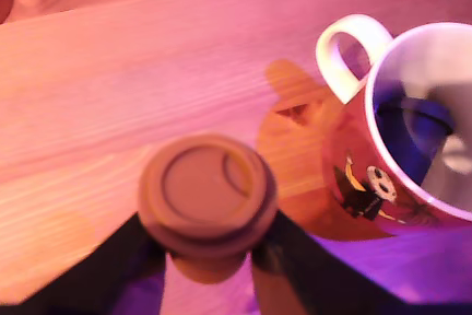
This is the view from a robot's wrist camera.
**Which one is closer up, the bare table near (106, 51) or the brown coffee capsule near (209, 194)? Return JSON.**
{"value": "brown coffee capsule"}

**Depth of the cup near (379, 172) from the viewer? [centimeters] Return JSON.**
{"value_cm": 19.3}

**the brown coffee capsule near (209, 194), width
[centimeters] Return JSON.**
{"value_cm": 3.0}

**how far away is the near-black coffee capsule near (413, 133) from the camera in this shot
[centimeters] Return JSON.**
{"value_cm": 23.6}

